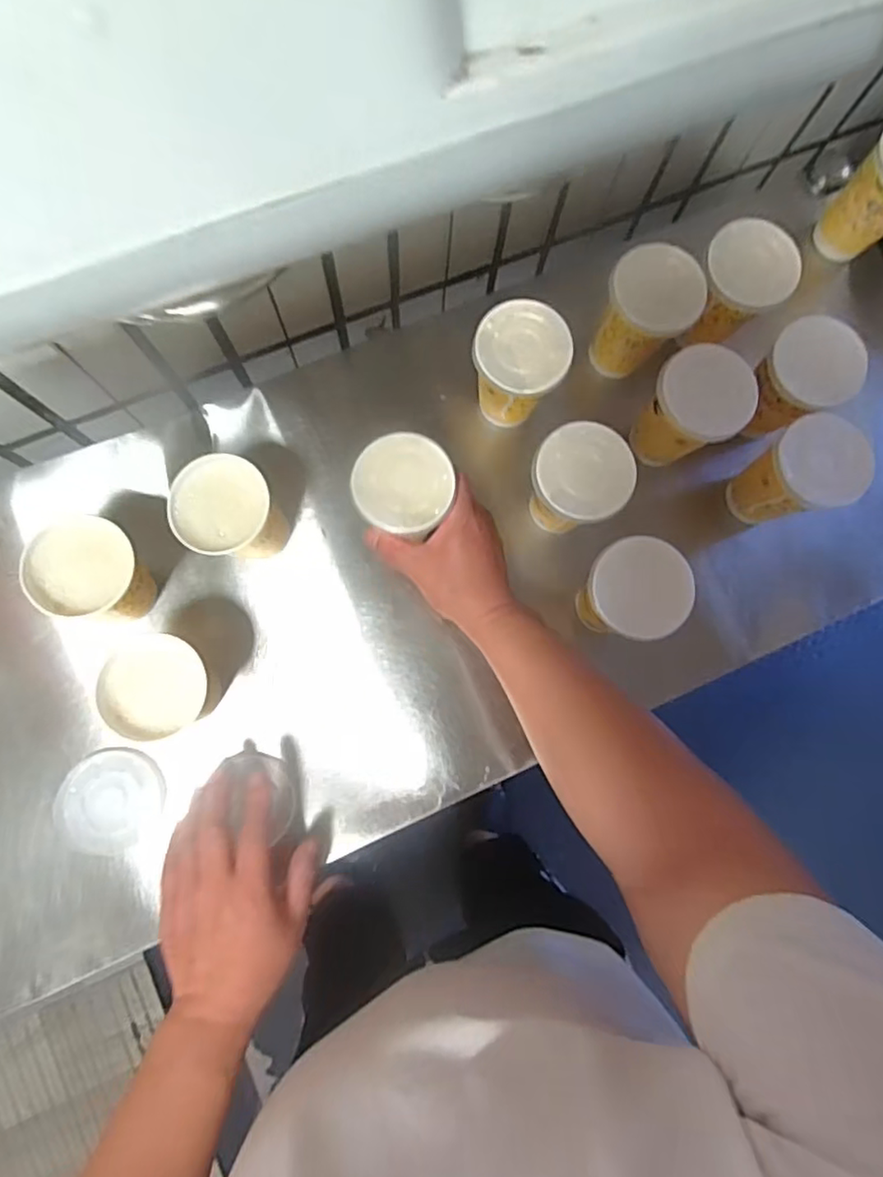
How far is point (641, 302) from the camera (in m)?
0.518
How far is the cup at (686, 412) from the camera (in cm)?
54.5
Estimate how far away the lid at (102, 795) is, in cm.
51.1
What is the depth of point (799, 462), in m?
0.498
